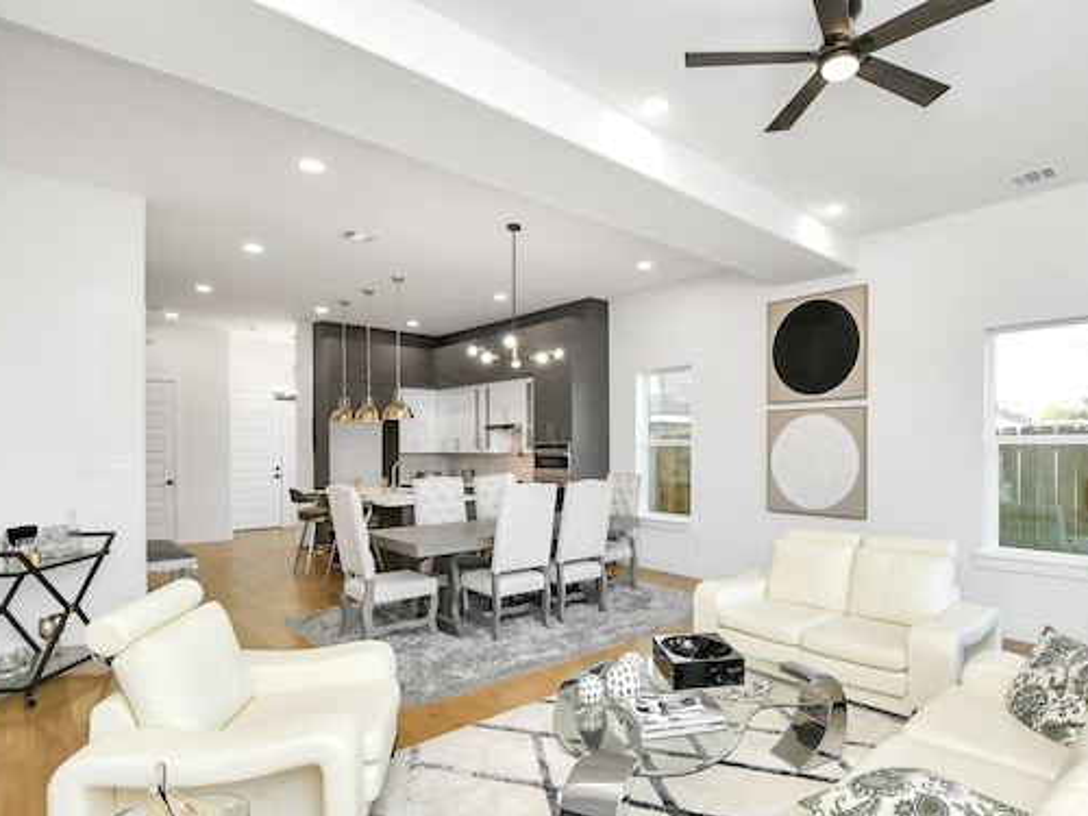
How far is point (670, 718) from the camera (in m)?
2.355
